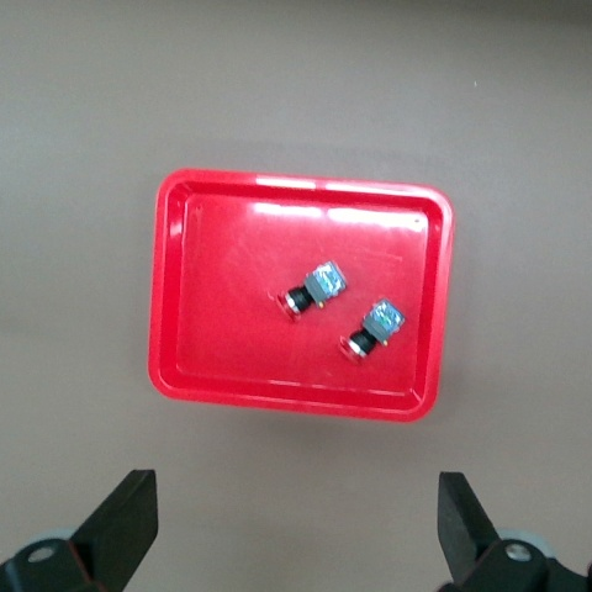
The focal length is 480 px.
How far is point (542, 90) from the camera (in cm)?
52.5
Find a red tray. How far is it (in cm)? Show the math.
Pixel: (227, 308)
Edge pixels: (151, 284), (446, 306)
Apparent size = √((446 − 151)² + (306 − 284)²) = 296 px
Physical size ≈ 33.3 cm
Distance from the camera = focal length × physical size ÷ apparent size = 480 × 33.3 ÷ 296 = 54.0 cm
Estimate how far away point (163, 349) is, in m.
0.56
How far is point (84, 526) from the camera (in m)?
0.12
